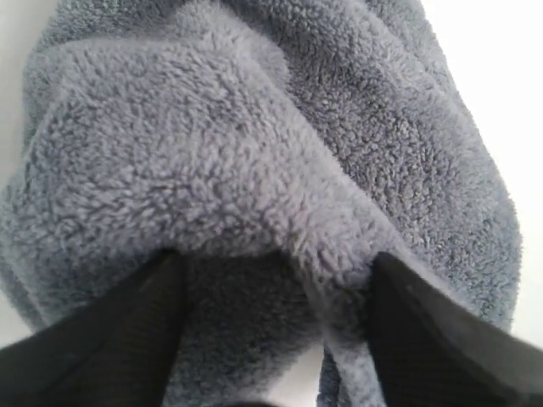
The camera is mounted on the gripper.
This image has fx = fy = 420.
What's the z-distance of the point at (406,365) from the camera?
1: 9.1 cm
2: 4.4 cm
1
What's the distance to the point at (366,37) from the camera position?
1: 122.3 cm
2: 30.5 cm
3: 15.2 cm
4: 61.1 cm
3
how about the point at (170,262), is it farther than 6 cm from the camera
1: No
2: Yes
2
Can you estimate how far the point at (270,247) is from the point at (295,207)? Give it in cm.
1.3 cm
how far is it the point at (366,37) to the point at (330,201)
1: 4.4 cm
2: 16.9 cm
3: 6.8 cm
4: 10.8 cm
3
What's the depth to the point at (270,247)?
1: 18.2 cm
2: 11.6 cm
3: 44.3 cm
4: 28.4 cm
2
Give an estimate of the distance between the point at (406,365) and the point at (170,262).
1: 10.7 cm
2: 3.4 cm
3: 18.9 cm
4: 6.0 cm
4
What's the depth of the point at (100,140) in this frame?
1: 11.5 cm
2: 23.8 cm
1
